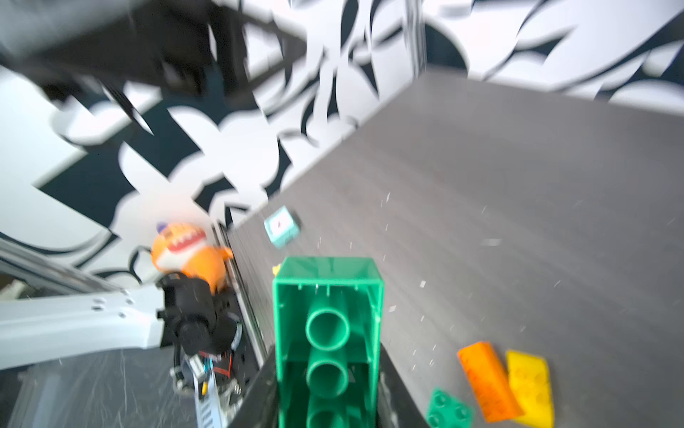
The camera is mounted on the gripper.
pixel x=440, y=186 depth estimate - 45 cm.
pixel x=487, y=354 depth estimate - 26 cm.
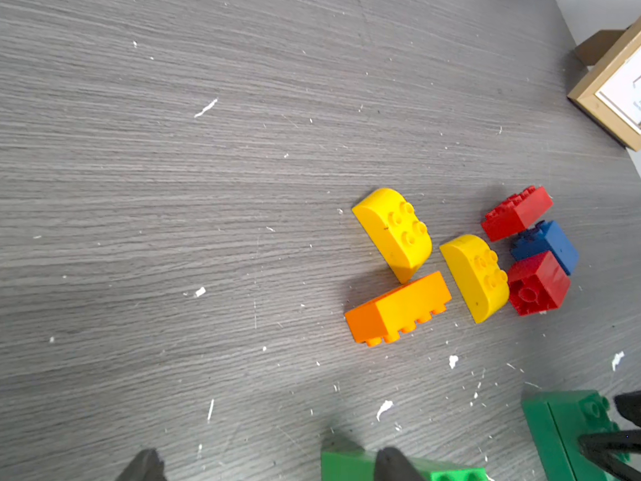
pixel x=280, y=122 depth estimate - 27 cm.
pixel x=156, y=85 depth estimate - 22 cm.
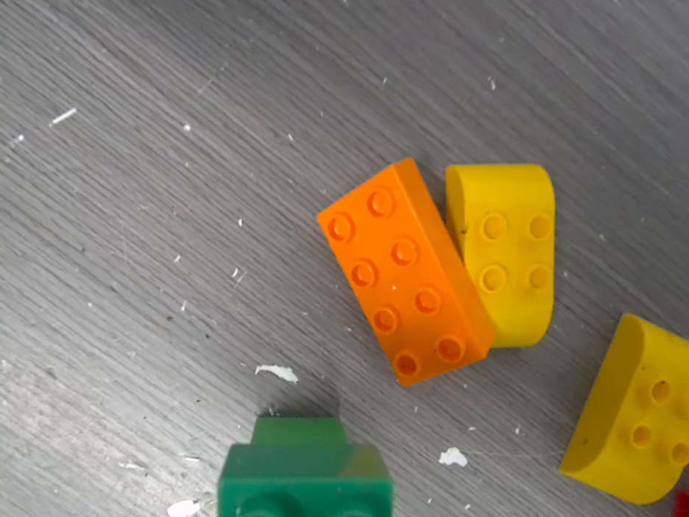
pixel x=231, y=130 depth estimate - 18 cm.
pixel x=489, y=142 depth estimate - 20 cm.
